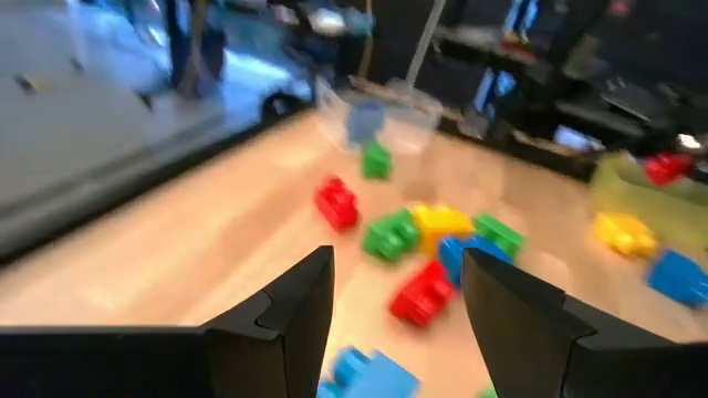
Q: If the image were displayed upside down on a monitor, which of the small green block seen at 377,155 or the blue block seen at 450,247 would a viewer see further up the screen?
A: the blue block
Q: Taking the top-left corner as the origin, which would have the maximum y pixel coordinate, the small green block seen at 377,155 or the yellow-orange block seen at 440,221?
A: the yellow-orange block
